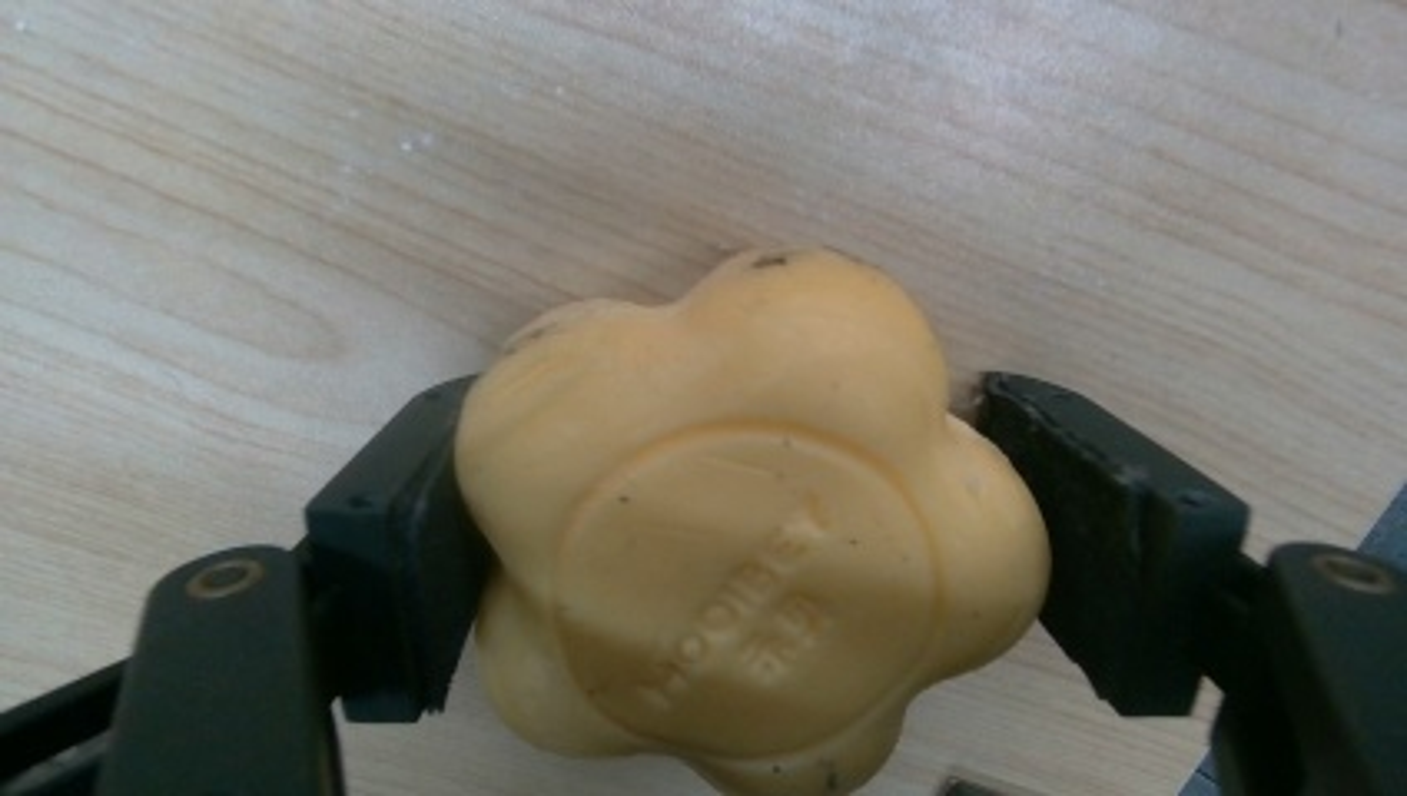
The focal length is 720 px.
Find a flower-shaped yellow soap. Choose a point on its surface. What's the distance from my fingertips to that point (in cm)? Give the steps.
Where the fingertips would meet: at (759, 439), depth ≈ 11.2 cm
Flower-shaped yellow soap: at (764, 532), depth ≈ 6.0 cm
Forward = object depth - fingertip depth = 6.0 - 11.2 = -5.2 cm
Right of the fingertips ≈ -0.4 cm
Down from the fingertips ≈ 0.5 cm
Total distance = √(forward² + right² + down²) = √((-5.2)² + (-0.4)² + 0.5²) = 5.2 cm
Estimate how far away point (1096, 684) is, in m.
0.07
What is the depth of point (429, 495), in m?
0.07
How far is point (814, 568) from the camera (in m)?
0.06
